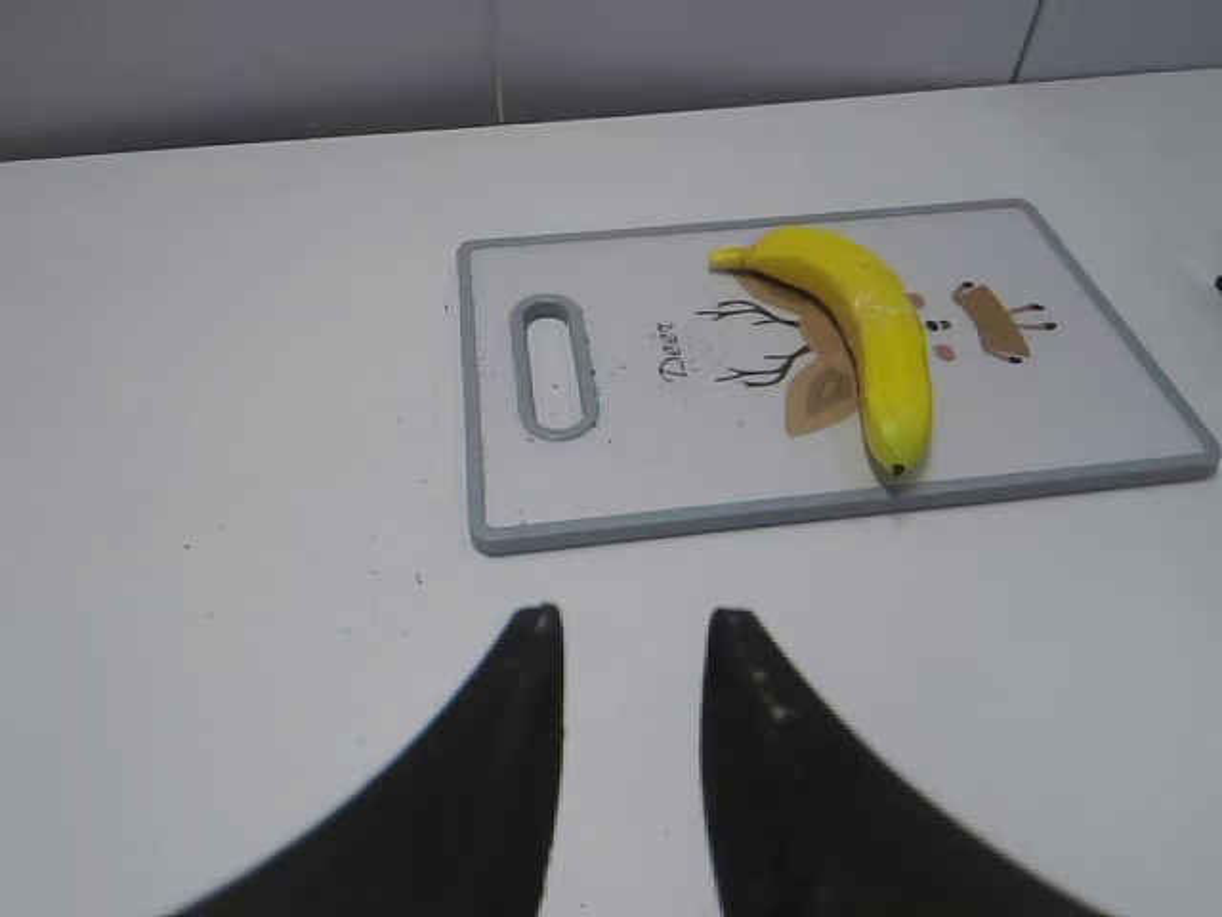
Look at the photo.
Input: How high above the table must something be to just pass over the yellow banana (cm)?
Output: 4.0 cm
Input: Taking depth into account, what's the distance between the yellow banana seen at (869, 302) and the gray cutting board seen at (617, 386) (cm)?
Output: 13.6 cm
